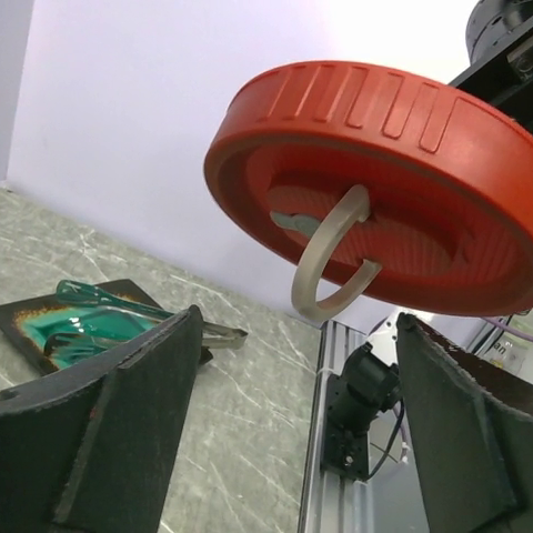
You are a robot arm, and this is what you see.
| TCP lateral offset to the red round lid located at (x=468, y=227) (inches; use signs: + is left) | -2 |
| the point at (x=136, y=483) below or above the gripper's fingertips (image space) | below |
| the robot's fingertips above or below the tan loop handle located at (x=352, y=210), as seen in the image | below |
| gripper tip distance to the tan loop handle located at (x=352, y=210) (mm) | 50 |
